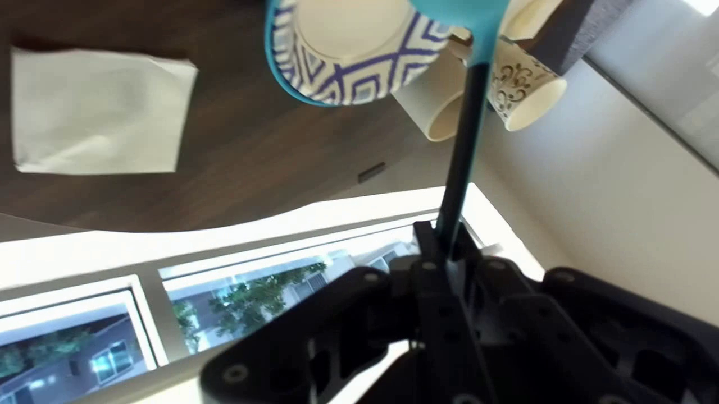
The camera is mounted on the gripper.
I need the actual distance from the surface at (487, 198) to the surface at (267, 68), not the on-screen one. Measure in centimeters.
158.4 cm
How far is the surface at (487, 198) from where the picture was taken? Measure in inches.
72.2 in
